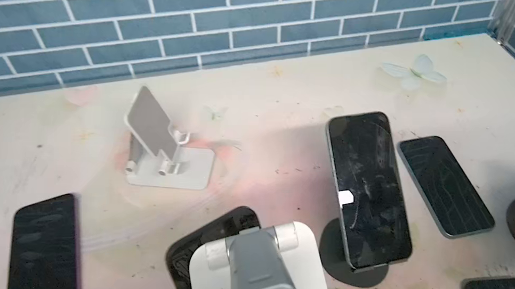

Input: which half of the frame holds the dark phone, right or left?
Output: right
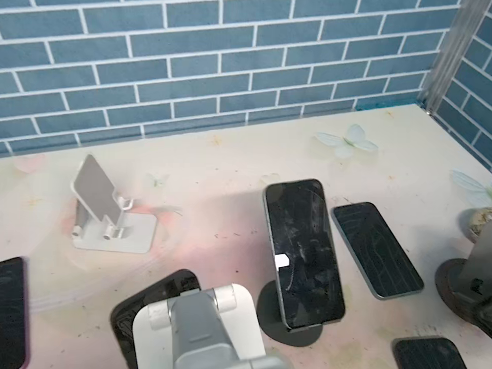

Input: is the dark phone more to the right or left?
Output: right
